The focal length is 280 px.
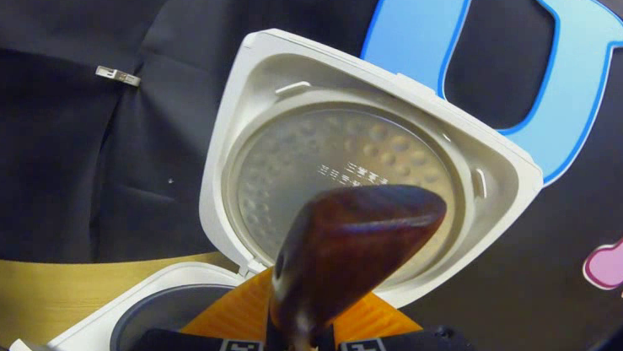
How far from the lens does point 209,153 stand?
20.3 centimetres

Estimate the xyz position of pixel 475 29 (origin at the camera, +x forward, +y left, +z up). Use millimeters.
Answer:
(209, -181, 167)

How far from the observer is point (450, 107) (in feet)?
0.46

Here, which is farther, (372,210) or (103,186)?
(103,186)

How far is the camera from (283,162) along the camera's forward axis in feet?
0.65

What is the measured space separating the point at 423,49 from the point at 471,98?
8.0 cm

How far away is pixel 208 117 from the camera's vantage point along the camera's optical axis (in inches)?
15.82

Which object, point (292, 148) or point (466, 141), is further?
point (292, 148)

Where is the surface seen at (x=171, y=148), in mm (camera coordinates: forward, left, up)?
(441, 251, 50)

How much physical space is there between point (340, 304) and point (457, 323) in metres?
0.40

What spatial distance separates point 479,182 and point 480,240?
0.05 m

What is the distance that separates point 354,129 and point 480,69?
0.598ft

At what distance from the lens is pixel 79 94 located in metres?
0.37

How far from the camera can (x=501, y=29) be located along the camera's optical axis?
0.628ft

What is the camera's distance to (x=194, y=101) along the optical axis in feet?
1.30

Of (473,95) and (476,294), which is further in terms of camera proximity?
(476,294)

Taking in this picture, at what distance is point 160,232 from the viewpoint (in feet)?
1.40

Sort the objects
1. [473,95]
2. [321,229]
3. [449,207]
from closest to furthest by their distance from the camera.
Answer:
1. [321,229]
2. [449,207]
3. [473,95]

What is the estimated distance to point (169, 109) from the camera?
0.40 meters

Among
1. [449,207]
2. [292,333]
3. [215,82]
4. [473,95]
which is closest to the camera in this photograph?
[292,333]

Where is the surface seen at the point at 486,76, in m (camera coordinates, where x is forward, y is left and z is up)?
(0.220, -0.185, 0.109)

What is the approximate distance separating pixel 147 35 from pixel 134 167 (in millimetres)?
293
